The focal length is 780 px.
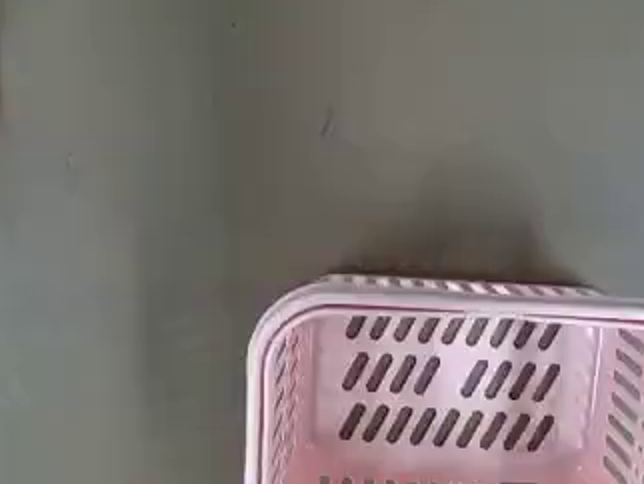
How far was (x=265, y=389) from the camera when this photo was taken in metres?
0.451

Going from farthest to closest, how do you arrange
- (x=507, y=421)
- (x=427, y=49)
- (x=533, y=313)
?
1. (x=507, y=421)
2. (x=427, y=49)
3. (x=533, y=313)

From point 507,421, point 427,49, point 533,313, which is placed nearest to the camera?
point 533,313

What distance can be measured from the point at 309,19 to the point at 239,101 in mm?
78

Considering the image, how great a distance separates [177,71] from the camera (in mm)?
564

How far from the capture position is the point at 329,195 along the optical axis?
57.6 cm

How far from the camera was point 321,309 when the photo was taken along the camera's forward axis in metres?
0.440

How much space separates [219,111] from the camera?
568 millimetres

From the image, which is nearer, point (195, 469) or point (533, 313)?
point (533, 313)

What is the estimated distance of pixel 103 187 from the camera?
0.583m

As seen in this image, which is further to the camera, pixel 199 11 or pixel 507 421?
pixel 507 421

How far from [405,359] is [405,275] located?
0.217 ft

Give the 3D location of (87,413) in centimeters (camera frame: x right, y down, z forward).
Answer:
(-18.6, 13.5, 61.6)

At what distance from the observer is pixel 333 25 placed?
1.813 ft

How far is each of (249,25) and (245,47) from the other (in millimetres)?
16

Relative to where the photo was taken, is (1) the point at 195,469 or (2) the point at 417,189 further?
(1) the point at 195,469

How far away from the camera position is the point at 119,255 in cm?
59.2

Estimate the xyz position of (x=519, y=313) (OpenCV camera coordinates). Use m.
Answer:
(0.110, 0.040, 0.435)

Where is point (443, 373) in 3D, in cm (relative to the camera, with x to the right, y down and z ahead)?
(9.3, 10.0, 59.7)

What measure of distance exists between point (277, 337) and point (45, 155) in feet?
0.843

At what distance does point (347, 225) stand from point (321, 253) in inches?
1.14

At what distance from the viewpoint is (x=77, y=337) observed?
605 millimetres

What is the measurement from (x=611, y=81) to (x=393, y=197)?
177mm
